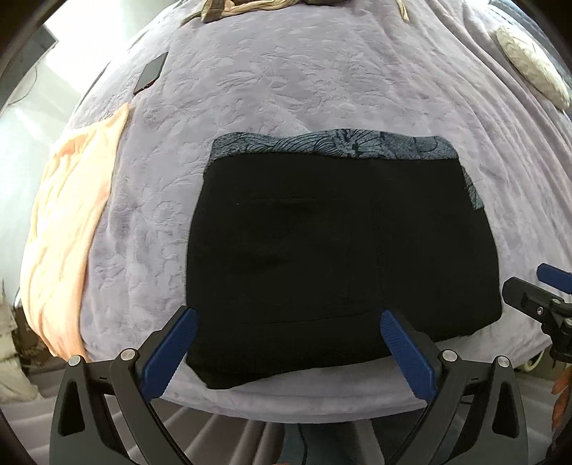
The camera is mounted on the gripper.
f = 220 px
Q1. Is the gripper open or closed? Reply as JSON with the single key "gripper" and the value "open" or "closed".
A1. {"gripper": "open"}

Q2. Work out how much farther the spot at 371,115 lies from the camera than the spot near 339,250 does. (Unit: inches)
A2. Approx. 4.0 inches.

Q3. Say which is nearer to the lens: the spot at 311,406 or the lilac bedspread near 304,89.
A3. The spot at 311,406.

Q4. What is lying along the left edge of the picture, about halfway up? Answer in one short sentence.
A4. It is a piece of peach-orange cloth.

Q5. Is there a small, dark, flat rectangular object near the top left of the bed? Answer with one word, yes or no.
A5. Yes

